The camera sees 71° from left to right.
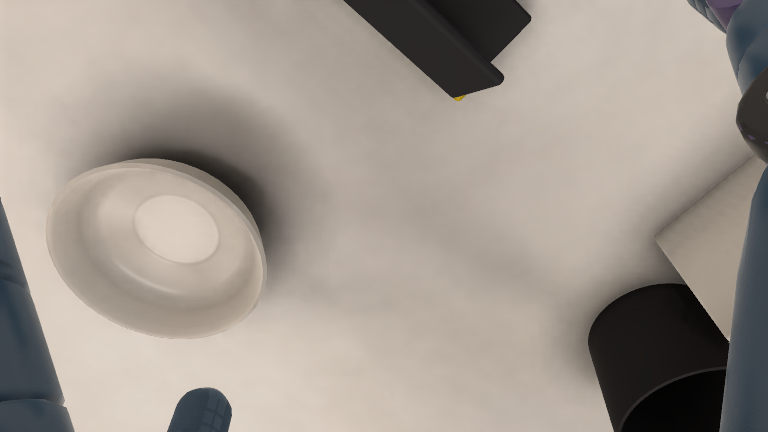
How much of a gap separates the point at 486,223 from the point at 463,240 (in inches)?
0.65

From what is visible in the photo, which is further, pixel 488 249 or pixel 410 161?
pixel 488 249

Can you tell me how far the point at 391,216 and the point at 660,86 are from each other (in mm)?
148

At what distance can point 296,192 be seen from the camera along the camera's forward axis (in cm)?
29.1

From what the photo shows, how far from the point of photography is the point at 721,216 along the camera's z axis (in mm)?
269

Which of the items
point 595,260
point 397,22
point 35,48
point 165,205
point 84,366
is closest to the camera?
point 397,22

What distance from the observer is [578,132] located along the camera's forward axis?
0.269m

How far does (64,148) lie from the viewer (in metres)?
0.279

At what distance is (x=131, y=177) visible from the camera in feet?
0.896

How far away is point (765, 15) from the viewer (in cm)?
9.0

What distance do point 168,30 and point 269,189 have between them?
9.1 cm

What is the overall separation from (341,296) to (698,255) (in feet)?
0.639

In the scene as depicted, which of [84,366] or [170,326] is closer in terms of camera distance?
[170,326]

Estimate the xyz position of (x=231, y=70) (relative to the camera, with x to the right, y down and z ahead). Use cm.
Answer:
(-7.3, -6.9, 25.6)

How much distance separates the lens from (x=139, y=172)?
10.65 inches

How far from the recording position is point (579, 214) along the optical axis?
294 mm

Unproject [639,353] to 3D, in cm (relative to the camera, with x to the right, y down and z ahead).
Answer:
(13.5, 7.3, 28.5)

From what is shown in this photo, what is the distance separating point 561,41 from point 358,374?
24.3 centimetres

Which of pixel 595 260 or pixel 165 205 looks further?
pixel 595 260

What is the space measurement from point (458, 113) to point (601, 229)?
4.25 inches

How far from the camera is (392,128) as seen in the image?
270 mm

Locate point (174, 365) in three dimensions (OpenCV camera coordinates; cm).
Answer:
(-14.2, 10.1, 36.4)

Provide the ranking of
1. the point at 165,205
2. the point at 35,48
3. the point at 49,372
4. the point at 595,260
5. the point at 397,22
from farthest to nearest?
the point at 595,260
the point at 165,205
the point at 35,48
the point at 397,22
the point at 49,372
